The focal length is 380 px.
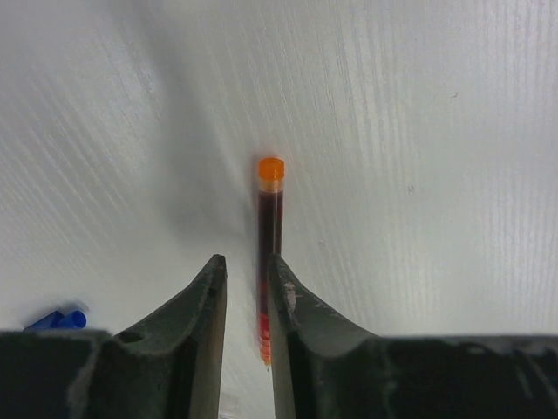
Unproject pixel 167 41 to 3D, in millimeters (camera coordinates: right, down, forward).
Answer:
(-35, -52, 114)

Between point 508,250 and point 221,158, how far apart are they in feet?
0.47

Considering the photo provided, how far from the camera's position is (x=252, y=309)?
0.601 feet

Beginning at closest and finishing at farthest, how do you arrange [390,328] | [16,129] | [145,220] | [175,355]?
[175,355] → [16,129] → [145,220] → [390,328]

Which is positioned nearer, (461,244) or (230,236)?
(230,236)

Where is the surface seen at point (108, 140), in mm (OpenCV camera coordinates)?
(-60, -24, 128)

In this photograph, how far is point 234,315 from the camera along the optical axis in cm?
18.3

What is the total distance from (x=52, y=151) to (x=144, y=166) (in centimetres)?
3.2

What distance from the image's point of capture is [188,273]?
0.542 feet

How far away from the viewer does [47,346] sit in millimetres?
33

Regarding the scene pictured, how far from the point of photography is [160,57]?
0.381 ft

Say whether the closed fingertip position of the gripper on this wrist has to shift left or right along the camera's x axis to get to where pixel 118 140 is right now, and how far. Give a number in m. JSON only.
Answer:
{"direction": "left", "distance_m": 0.043}

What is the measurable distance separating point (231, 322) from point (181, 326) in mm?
112

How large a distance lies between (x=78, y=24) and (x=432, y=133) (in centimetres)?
12.6

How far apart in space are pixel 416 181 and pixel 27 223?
15.6 cm

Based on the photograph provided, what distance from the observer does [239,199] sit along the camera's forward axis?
0.15 metres

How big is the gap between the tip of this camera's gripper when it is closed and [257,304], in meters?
0.04

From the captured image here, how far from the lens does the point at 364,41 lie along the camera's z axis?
0.406 ft

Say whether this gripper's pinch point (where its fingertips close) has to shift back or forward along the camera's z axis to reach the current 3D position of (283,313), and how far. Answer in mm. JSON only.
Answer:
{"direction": "back", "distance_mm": 53}

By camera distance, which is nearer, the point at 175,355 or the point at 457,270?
the point at 175,355

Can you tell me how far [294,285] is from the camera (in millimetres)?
107

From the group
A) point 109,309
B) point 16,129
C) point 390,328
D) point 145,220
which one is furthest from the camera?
point 390,328

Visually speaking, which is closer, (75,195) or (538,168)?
(75,195)

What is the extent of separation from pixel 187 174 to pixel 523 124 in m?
0.13

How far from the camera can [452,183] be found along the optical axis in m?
0.16

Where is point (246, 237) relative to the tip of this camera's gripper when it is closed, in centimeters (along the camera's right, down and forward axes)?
(-0.1, -0.7, 1.1)

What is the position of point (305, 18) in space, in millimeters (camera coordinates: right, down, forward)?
(8, -59, 117)
